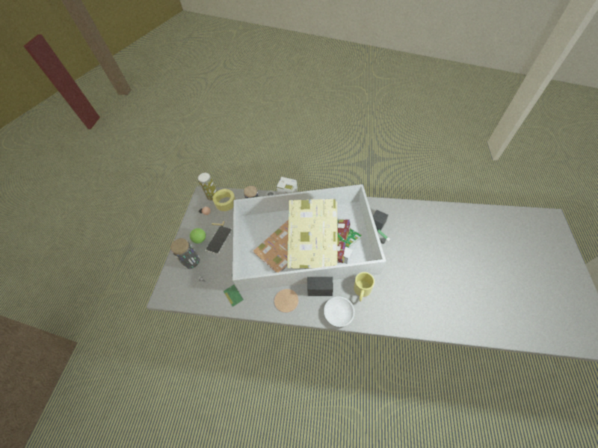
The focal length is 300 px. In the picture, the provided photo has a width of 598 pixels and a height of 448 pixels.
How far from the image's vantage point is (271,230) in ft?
4.708

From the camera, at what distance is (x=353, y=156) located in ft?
8.382

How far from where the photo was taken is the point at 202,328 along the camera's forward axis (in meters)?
1.823

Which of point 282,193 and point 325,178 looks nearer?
point 282,193

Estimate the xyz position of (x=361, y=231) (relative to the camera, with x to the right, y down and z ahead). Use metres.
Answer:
(0.289, 0.033, 1.404)

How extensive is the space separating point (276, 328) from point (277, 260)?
25.88 inches

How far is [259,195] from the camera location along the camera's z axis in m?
1.563

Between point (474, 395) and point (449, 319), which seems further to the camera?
point (474, 395)

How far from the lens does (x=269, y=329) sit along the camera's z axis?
70.68 inches

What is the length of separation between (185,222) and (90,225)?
1.305 metres

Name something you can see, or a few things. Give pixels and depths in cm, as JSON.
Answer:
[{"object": "card", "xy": [233, 295], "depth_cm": 126.7}, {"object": "bowl", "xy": [339, 311], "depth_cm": 120.1}, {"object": "block", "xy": [380, 219], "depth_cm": 136.8}]

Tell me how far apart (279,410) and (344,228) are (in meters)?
1.017

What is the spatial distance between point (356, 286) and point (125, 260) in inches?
67.10

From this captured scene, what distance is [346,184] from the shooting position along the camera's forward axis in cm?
238.6

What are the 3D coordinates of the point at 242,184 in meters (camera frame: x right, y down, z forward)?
(-0.456, -0.323, 2.452)

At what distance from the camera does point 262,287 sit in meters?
1.267

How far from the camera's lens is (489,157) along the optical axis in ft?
8.066

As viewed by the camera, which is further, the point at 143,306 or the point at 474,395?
the point at 143,306
